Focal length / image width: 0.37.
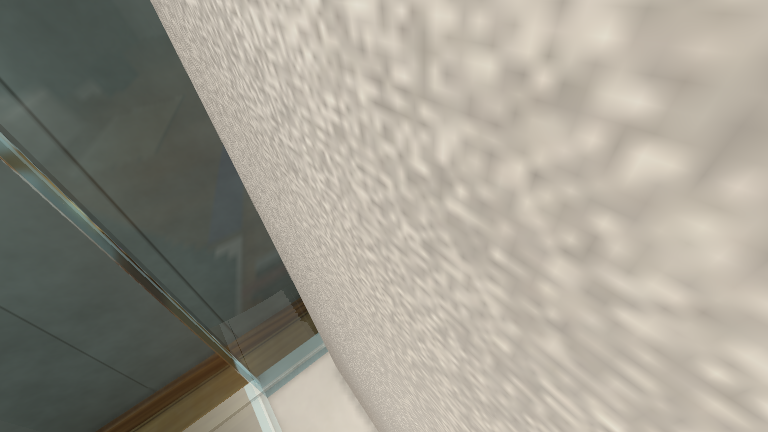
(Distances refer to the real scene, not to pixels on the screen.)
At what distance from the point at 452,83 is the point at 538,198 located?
3.5 centimetres

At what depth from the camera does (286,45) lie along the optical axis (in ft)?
0.46

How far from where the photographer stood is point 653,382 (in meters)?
0.07

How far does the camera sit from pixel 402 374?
0.956 feet

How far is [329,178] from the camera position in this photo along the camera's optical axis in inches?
7.24

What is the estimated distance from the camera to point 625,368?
75mm

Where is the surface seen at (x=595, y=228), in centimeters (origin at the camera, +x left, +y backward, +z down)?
(-4.4, -6.4, 0.3)

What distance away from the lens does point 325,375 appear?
1327 mm

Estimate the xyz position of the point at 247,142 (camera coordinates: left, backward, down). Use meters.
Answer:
(0.159, -0.353, -0.085)

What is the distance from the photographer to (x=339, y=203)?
0.19m

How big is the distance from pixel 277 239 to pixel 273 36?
0.53 meters

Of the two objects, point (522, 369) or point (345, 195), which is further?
point (345, 195)

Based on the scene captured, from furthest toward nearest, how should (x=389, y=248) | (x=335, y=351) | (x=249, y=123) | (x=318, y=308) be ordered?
(x=335, y=351)
(x=318, y=308)
(x=249, y=123)
(x=389, y=248)

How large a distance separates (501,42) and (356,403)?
1.43 m

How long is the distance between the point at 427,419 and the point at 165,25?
59.4 centimetres

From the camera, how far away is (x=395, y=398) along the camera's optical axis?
401 mm

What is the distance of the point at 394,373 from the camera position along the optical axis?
0.32 m

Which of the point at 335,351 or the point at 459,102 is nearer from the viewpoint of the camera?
the point at 459,102

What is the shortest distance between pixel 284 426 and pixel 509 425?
1359 mm

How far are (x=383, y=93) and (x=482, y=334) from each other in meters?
0.10

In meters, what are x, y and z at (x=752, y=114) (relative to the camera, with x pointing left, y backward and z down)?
(-0.048, -0.039, -0.013)

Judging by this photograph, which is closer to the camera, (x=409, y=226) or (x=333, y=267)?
(x=409, y=226)

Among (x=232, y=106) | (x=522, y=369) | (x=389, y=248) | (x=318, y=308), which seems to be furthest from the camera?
(x=318, y=308)
